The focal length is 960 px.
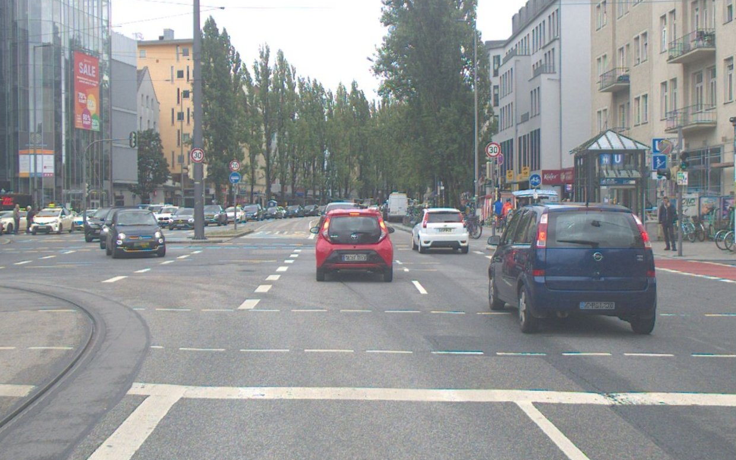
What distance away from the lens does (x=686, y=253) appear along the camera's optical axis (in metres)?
30.9

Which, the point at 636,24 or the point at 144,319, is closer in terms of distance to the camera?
the point at 144,319

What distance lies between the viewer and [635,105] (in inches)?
2574

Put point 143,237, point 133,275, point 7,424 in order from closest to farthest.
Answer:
point 7,424 → point 133,275 → point 143,237

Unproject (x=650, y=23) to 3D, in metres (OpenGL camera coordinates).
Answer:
(18.23, 12.73, -61.96)

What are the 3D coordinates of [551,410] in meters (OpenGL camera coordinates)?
(1.41, -1.32, -7.42)

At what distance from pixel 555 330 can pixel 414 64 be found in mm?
68537

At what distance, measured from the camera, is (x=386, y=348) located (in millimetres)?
10632

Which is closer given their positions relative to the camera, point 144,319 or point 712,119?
point 144,319

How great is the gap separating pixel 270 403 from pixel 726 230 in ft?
90.1

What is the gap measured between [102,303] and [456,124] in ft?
214

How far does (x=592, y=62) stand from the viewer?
7574 centimetres

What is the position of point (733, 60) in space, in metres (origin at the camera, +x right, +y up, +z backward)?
(18.82, 8.29, -49.40)

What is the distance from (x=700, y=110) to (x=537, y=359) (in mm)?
49152

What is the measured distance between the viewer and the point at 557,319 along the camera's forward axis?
13.7 meters

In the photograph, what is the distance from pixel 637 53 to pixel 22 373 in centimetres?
6146

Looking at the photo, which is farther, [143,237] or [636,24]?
[636,24]

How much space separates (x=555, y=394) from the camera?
8.08m

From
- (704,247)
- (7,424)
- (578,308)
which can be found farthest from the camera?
(704,247)

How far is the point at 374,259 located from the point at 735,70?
118ft

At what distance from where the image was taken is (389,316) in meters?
13.6

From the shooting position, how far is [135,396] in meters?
7.71

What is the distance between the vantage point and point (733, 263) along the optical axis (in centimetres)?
2639
